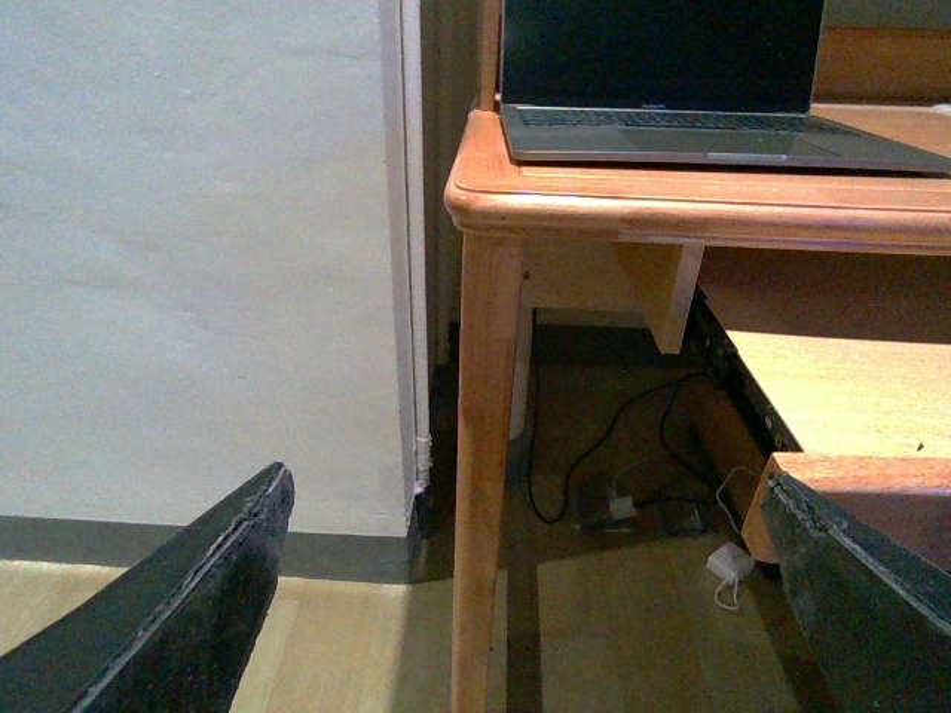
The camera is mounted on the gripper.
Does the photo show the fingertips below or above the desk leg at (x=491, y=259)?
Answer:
Below.
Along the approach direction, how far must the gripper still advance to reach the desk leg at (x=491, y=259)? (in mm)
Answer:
268 mm.
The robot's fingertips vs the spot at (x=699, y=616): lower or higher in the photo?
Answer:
Higher.
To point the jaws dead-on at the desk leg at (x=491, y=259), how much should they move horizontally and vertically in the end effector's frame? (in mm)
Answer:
Right by 1 mm, down by 56 mm.
